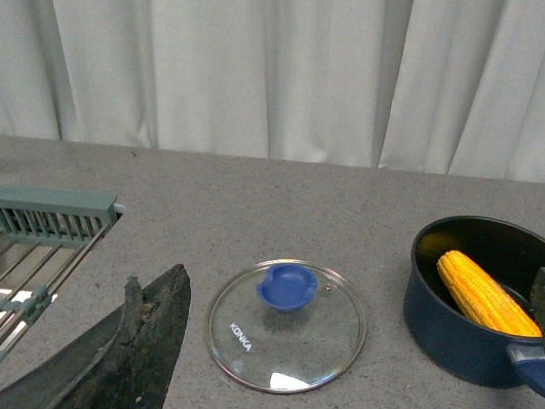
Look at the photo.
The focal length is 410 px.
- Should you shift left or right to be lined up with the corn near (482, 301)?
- Hmm, right.
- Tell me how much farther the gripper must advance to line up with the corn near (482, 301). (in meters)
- It's 0.218 m.
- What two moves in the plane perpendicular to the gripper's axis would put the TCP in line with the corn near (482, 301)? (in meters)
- It's 0.150 m to the right and 0.209 m down in the gripper's frame.
